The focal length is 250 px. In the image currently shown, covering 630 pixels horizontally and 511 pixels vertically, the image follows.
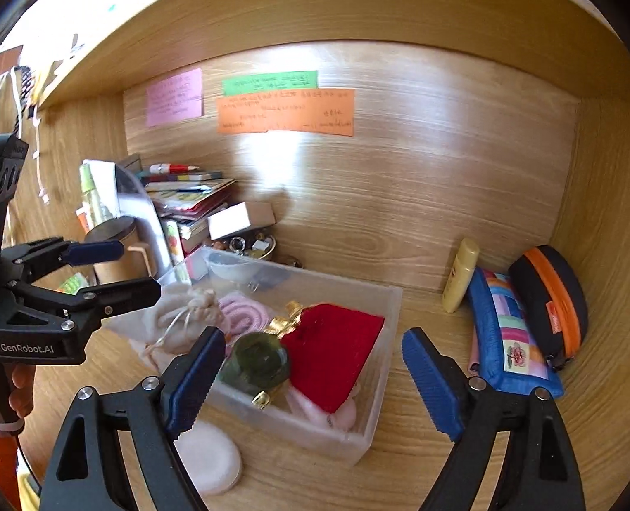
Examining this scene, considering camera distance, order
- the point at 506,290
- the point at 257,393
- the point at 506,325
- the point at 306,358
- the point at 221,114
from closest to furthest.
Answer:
the point at 257,393 → the point at 306,358 → the point at 506,325 → the point at 506,290 → the point at 221,114

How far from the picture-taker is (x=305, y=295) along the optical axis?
0.962ft

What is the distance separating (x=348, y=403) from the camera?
0.163 m

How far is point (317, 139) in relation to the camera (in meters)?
0.318

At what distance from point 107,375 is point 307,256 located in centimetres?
34.2

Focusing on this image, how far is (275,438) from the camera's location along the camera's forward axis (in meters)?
0.181

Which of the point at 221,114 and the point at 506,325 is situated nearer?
the point at 506,325

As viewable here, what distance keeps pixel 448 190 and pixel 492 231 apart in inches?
3.53

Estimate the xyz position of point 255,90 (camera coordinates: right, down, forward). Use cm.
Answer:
(-8.3, -23.4, 30.0)

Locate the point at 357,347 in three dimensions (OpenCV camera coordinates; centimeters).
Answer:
(2.9, 6.3, 16.5)

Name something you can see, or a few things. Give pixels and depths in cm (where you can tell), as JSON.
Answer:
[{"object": "blue pencil case", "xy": [507, 333], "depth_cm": 20.1}, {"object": "pink coil", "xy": [246, 312], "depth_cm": 28.4}, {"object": "green glass jar", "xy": [257, 362]}, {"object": "black-orange case", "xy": [552, 300]}, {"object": "clear plastic bin", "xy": [378, 296]}, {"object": "red velvet pouch", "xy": [333, 349], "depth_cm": 17.4}]

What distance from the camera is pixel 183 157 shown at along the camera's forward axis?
38.9cm

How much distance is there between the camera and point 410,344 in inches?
3.94

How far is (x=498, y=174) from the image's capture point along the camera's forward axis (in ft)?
0.847

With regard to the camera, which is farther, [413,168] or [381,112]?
[413,168]

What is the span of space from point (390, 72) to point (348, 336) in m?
0.298

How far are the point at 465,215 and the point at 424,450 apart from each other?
0.943 ft

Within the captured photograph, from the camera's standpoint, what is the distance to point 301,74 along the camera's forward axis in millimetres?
273
